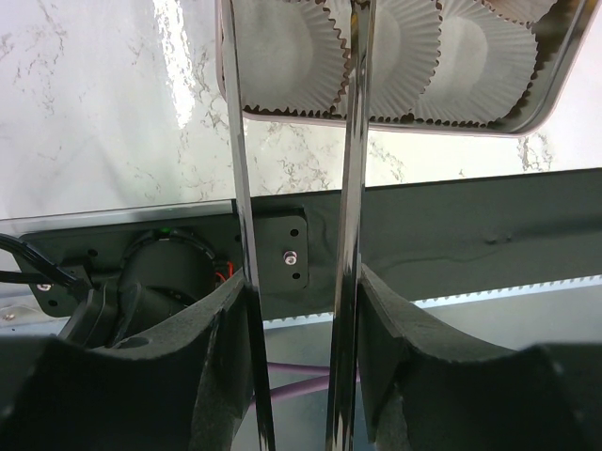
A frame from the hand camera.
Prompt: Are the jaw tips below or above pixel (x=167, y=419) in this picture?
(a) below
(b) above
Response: (b) above

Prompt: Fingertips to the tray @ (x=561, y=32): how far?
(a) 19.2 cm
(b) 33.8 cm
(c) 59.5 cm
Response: (a) 19.2 cm

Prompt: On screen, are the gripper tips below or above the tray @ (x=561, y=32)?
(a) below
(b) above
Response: (a) below

